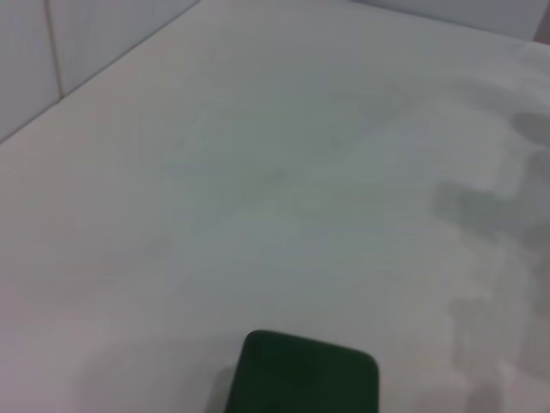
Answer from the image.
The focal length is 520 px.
farther one between the spot at pixel (x=99, y=91) and the spot at pixel (x=438, y=58) = the spot at pixel (x=438, y=58)
the spot at pixel (x=80, y=172)/the spot at pixel (x=489, y=66) farther from lens = the spot at pixel (x=489, y=66)
the spot at pixel (x=439, y=262) z-depth = 346mm
the spot at pixel (x=336, y=185) distance to camera = 397mm
